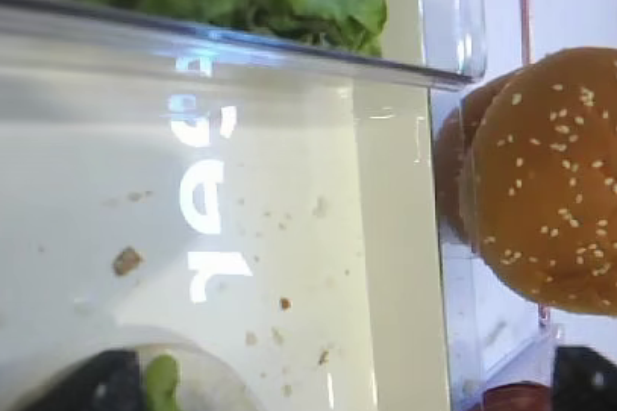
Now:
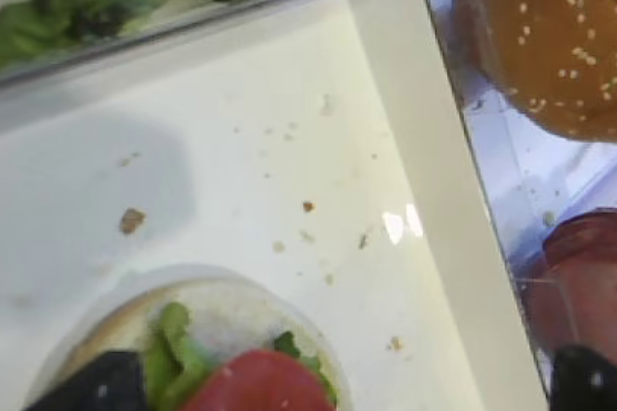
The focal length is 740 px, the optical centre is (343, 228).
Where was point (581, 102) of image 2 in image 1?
[554, 261]
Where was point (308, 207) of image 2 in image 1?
[284, 304]
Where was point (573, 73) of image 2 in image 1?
[555, 232]
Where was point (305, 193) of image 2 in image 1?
[285, 288]
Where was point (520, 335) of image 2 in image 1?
out of view
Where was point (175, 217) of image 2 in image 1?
[166, 272]
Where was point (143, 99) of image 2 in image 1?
[168, 139]
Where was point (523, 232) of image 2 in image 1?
[469, 385]
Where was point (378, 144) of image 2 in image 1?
[352, 262]
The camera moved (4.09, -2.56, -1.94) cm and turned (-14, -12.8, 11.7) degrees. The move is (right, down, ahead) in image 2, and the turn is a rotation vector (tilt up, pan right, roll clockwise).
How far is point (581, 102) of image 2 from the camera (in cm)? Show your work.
Same point in image 1: (554, 261)
Lens distortion: small
Corrected for the turn = (554, 261) rotated by (14, 12.8, -11.7) degrees = (740, 5)
Shift in x = 740 − 581 = 159 px
Pixels from centre = 740 − 343 = 397 px
Depth = (focal length × move right − pixels from centre × move ahead) ÷ shift = (740 × 4.09 − 397 × (-1.94)) ÷ 159 = (3026.6 − (-770.18)) ÷ 159 = 3796.78 ÷ 159 = 23.9 cm
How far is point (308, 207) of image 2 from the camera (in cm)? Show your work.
Same point in image 1: (284, 304)
Lens distortion: small
Corrected for the turn = (284, 304) rotated by (14, 12.8, -11.7) degrees = (448, 116)
Shift in x = 448 − 308 = 140 px
Pixels from centre = 448 − 343 = 105 px
Depth = (focal length × move right − pixels from centre × move ahead) ÷ shift = (740 × 4.09 − 105 × (-1.94)) ÷ 140 = (3026.6 − (-203.7)) ÷ 140 = 3230.3 ÷ 140 = 23.1 cm
